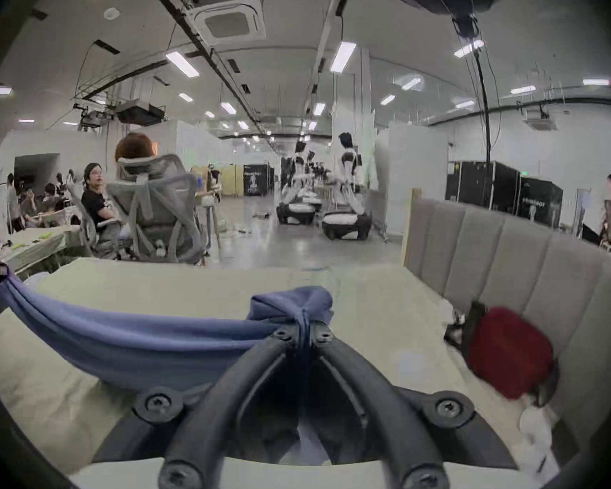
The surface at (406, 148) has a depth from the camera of 8.0 feet.
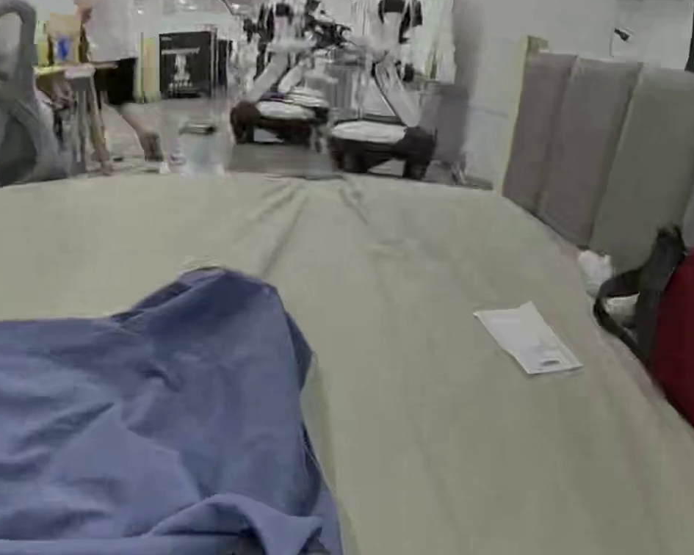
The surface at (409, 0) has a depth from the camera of 7.6 feet.
